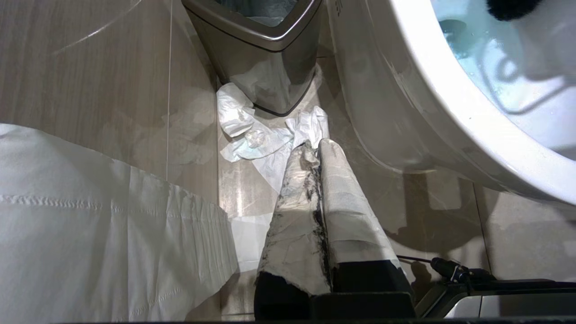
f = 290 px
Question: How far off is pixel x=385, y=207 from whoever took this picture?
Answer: 0.674 m.

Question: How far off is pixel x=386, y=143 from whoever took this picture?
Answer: 0.606 m.

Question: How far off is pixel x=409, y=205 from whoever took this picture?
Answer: 0.676 m.

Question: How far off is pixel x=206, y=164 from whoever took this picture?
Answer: 0.616 m.

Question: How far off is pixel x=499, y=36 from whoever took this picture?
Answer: 0.484 m.

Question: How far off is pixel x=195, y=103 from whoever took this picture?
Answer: 0.571 m.

